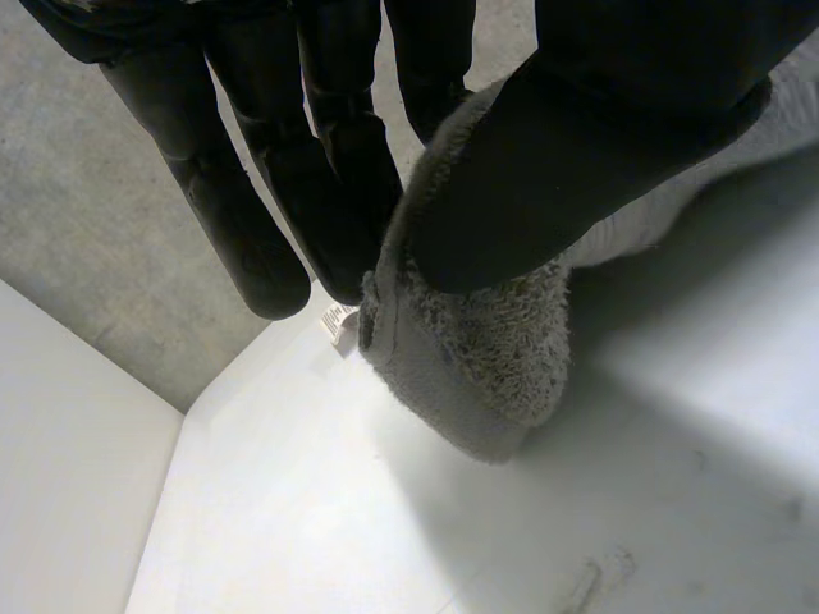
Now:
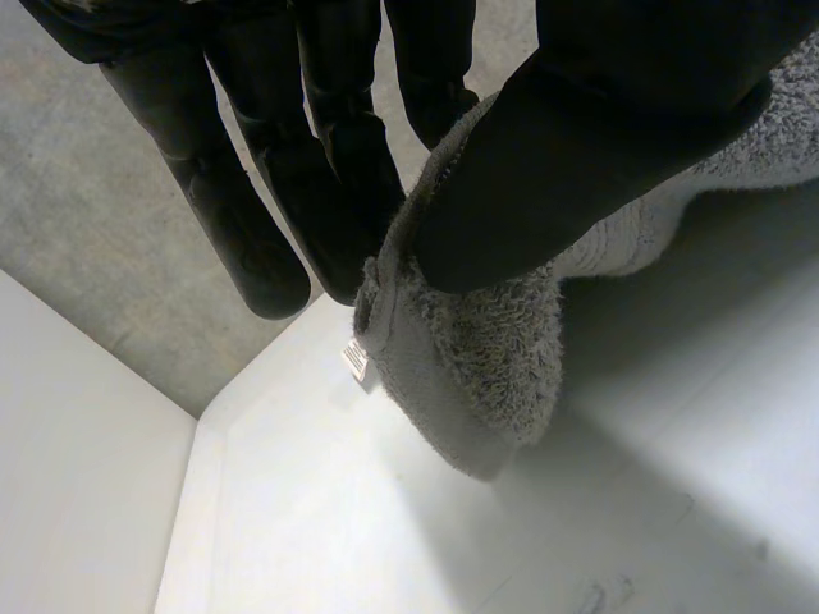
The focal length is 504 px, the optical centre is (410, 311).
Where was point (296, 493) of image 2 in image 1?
[277, 480]
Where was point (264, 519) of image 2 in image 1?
[244, 509]
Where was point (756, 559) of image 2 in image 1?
[787, 520]
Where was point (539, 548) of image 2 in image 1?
[533, 520]
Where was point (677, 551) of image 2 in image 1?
[692, 514]
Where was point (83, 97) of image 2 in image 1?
[57, 80]
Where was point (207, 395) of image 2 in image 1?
[195, 390]
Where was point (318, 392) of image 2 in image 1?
[303, 377]
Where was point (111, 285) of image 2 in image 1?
[92, 276]
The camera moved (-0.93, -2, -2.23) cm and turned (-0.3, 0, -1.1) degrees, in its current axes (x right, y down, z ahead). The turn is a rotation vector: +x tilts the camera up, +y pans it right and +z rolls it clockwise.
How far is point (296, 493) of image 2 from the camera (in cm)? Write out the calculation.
In image 1: (277, 480)
Lens distortion: small
Without the rotation = (277, 480) rotated by (0.3, 0, 1.1) degrees = (274, 474)
Disparity in x = 274 - 296 = -22 px
Pixels from centre = 274 - 410 = -136 px
Depth = (focal length * move right - pixels from centre * move ahead) / disparity = (504 * (-0.93) - (-136) * (-2.23)) / (-22) = (-468.72 - 303.28) / (-22) = -772 / (-22) = 35.1 cm
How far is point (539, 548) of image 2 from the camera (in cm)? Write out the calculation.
In image 1: (533, 520)
Lens distortion: small
Without the rotation = (533, 520) rotated by (0.3, 0, 1.1) degrees = (529, 519)
Disparity in y = 519 - 548 = -29 px
Pixels from centre = 519 - 311 = 208 px
Depth = (focal length * move down - pixels from centre * move ahead) / disparity = (504 * (-2) - 208 * (-2.23)) / (-29) = (-1008 - (-463.84)) / (-29) = -544.16 / (-29) = 18.8 cm
